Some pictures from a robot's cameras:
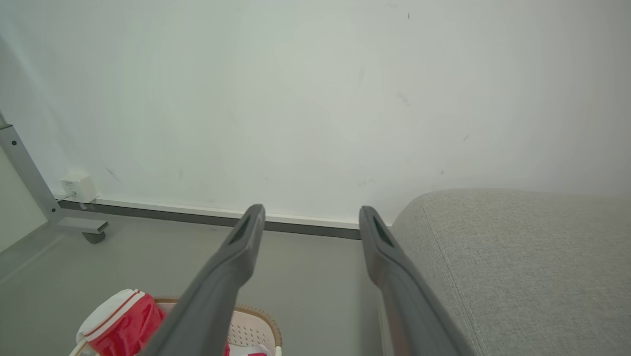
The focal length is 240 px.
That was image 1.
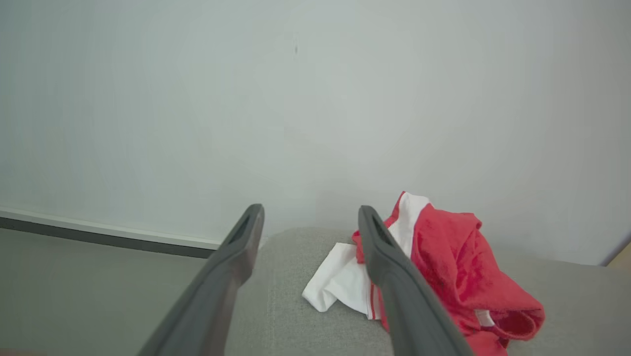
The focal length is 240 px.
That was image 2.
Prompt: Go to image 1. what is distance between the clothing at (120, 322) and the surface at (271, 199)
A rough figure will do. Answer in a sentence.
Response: The clothing at (120, 322) and the surface at (271, 199) sit about 455 mm from each other.

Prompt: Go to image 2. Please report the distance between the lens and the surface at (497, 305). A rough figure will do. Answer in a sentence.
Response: Relative to the camera, the surface at (497, 305) sits at a depth of 201 mm.

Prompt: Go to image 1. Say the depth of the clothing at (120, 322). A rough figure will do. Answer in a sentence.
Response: The camera sees the clothing at (120, 322) at a depth of 373 mm.

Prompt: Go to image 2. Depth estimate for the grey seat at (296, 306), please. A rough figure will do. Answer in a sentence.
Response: Along the camera's viewing axis, the grey seat at (296, 306) is 275 mm out.

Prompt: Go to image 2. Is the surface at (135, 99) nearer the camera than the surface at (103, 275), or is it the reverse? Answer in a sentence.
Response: Of the surface at (135, 99) and the surface at (103, 275), the lower depth value goes to the surface at (135, 99).

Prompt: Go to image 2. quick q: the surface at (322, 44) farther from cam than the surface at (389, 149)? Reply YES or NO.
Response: NO.

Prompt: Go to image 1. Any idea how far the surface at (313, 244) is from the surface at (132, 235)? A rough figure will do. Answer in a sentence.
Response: A string stretched from the surface at (313, 244) to the surface at (132, 235) would measure 596 mm.

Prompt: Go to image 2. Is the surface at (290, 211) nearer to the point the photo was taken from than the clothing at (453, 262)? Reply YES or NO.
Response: NO.

